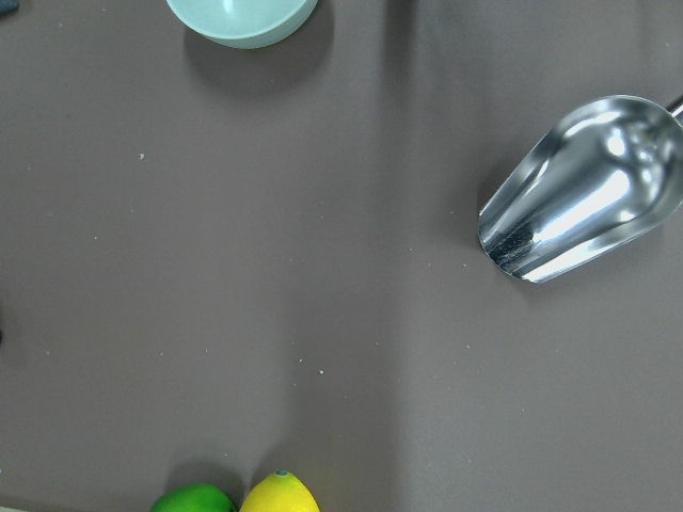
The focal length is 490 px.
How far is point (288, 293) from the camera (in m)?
0.410
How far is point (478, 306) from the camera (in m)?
0.384
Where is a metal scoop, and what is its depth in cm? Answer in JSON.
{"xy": [582, 192], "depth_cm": 35.2}
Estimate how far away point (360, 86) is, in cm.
41.1
